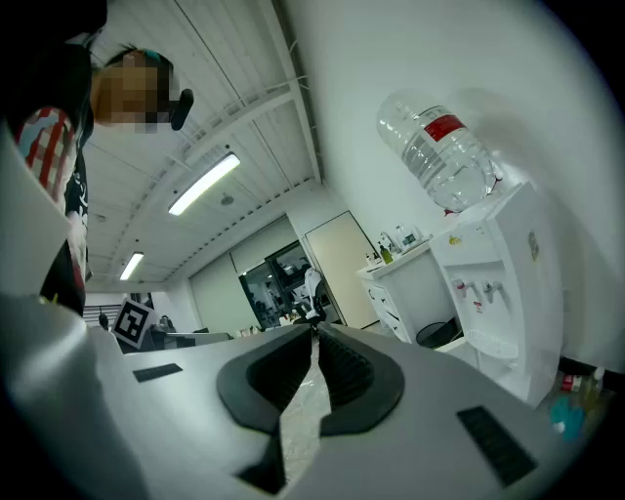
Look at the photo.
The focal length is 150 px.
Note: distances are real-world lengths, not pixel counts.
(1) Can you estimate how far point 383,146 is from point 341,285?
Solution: Estimated: 1.83 m.
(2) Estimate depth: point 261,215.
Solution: The camera is 3.15 m from point 261,215.
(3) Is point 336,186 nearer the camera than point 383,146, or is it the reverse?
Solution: Should be point 383,146.
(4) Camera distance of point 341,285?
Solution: Maybe 2.18 m.
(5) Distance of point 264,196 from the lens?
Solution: About 2.94 m from the camera.
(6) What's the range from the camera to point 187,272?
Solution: It's about 3.25 m away.
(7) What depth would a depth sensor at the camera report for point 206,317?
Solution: That's 3.06 m.
